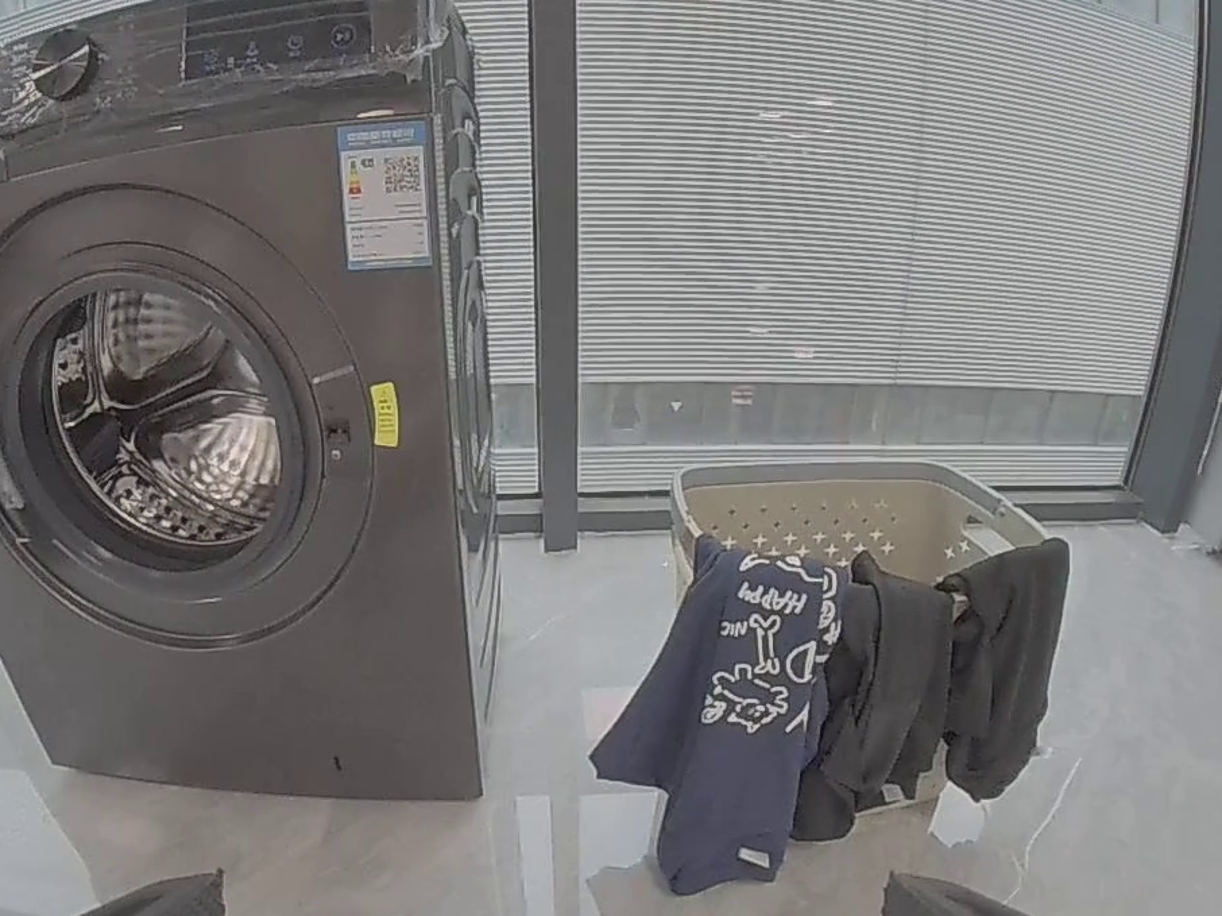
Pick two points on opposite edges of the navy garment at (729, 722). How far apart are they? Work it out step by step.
True span ≈ 17.3 cm
Edges: (635, 694), (814, 748)
Span in pixels = √((814 - 635)² + (748 - 694)²) = 187 px
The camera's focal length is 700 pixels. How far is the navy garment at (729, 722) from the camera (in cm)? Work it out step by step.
Depth = focal length · true span / span in pixels = 700 · 17.3 / 187 = 64.8 cm
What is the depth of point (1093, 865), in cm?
63.6
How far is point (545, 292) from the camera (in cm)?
113.7
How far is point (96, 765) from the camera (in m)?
0.797
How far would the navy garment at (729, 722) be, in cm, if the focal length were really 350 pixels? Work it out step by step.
Depth = focal length · true span / span in pixels = 350 · 17.3 / 187 = 32.4 cm
